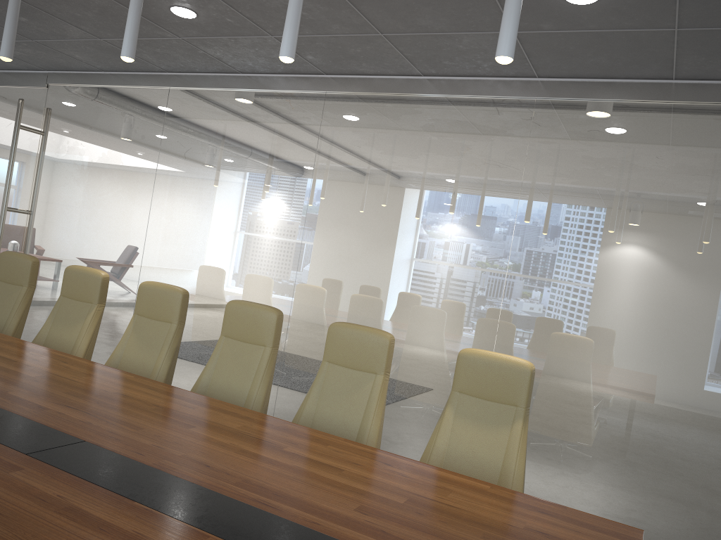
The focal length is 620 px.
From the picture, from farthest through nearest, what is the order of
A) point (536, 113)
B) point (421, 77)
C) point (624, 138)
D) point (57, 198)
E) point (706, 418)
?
point (57, 198)
point (421, 77)
point (536, 113)
point (624, 138)
point (706, 418)

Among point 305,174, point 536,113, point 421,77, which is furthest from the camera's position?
point 305,174

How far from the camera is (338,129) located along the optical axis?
233 inches

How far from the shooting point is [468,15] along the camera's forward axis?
4106 millimetres

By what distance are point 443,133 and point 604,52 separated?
4.96 ft

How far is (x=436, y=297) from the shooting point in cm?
539

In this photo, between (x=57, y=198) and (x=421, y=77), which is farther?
(x=57, y=198)

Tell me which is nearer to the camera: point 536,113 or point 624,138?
point 624,138

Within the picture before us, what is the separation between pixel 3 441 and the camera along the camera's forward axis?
2.35 m

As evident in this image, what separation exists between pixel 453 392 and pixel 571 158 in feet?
7.99

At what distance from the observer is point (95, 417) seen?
2814 millimetres

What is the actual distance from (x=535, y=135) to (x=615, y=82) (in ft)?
2.29

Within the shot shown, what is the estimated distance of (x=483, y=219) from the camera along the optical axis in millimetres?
5253

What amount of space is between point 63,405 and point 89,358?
6.00 ft

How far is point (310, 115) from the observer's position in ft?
19.9

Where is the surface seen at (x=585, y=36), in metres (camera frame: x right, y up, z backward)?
(1.49, 1.55, -4.13)

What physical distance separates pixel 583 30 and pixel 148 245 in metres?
4.88

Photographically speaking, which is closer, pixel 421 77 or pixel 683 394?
pixel 683 394

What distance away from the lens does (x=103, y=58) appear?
22.0 feet

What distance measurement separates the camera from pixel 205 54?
19.5 ft

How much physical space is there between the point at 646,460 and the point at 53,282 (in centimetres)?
661

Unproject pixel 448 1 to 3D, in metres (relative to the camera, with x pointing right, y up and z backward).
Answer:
(0.56, 1.70, -3.95)

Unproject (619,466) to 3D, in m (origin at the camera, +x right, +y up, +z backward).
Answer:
(1.94, -1.48, -4.68)
